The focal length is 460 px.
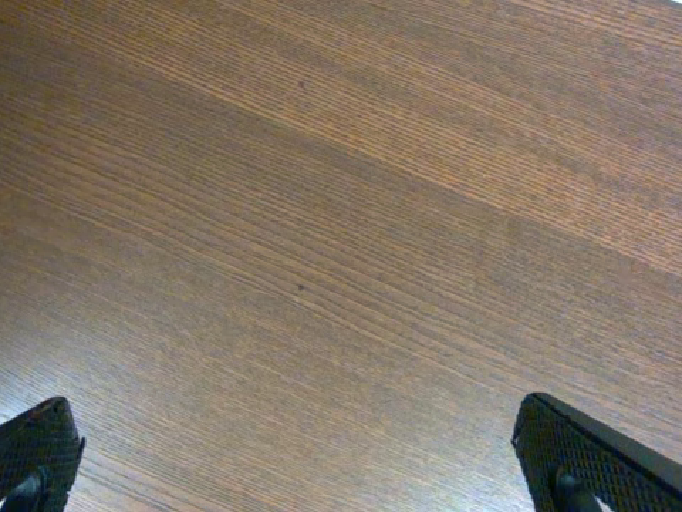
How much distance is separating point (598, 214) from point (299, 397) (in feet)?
0.712

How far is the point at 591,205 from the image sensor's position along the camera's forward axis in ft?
0.959

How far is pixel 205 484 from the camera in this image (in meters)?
0.297

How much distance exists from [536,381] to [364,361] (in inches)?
4.17

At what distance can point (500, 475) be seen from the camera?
0.965 ft

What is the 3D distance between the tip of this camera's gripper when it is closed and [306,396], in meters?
0.209

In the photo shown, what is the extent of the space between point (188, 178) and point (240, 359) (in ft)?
0.403

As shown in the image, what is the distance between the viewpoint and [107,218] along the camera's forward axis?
296mm

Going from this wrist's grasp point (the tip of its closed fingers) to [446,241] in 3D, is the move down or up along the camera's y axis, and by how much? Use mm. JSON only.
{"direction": "up", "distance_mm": 43}

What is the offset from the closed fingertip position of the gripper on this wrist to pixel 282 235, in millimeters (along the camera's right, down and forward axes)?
(-29, -47, 200)

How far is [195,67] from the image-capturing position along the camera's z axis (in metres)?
0.295

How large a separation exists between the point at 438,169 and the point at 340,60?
0.093 meters

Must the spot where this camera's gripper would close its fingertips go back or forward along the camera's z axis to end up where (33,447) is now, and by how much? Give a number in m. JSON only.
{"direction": "back", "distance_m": 0.019}

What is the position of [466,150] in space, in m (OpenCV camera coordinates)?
(0.077, -0.066, 0.293)

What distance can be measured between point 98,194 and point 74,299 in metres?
0.073

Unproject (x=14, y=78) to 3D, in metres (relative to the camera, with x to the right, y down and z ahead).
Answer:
(-0.224, -0.122, 0.296)

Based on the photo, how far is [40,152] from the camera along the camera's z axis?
296 mm

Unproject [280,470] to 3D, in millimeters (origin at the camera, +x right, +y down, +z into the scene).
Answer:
(-40, 139, 296)

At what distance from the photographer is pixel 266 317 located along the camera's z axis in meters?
0.295

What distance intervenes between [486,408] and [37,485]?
0.266 metres

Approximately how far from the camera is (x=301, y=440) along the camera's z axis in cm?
29.6

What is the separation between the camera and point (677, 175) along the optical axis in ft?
0.956
